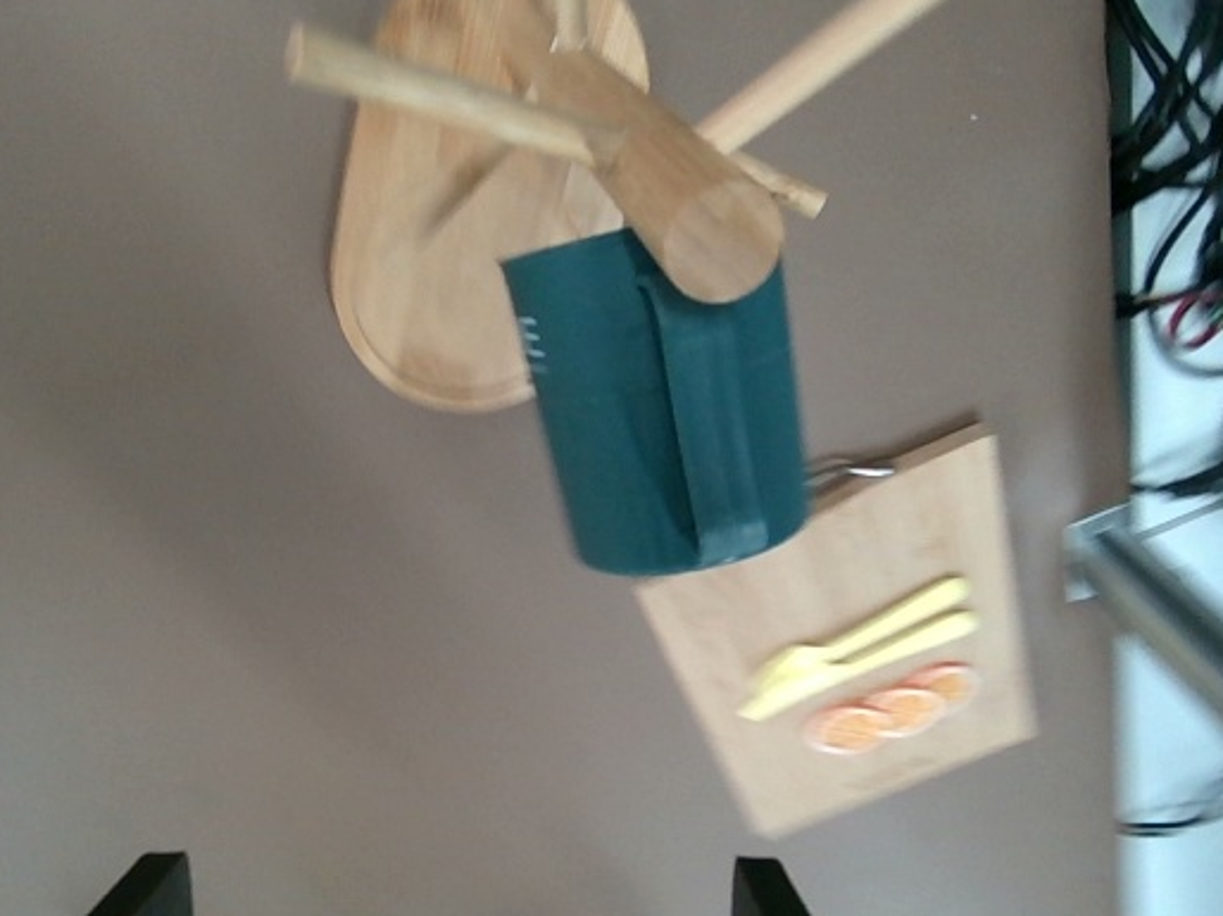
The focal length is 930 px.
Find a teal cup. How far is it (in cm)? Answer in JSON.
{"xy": [667, 391], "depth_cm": 20.3}
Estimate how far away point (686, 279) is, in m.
0.18
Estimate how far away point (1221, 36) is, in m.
0.44
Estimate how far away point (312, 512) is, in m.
0.55
